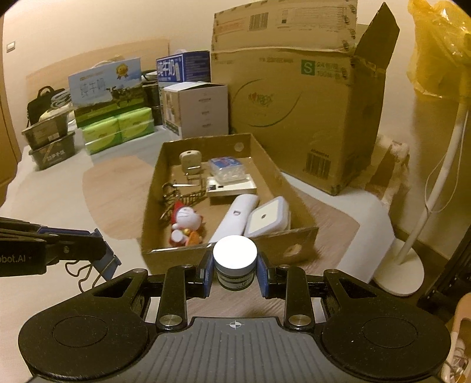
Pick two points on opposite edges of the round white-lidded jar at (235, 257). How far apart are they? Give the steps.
Actual span ~ 3.5 cm
Edge pixels: (232, 235), (241, 289)
Span in pixels = sqrt((241 - 232)**2 + (289 - 235)**2) = 55 px
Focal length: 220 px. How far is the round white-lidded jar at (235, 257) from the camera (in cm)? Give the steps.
Depth = focal length * actual span / span in pixels = 220 * 3.5 / 55 = 14.0 cm
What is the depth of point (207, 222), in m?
0.357
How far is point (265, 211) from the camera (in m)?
0.310
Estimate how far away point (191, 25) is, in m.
1.310
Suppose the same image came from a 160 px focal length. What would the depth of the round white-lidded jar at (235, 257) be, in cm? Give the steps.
Depth = focal length * actual span / span in pixels = 160 * 3.5 / 55 = 10.2 cm
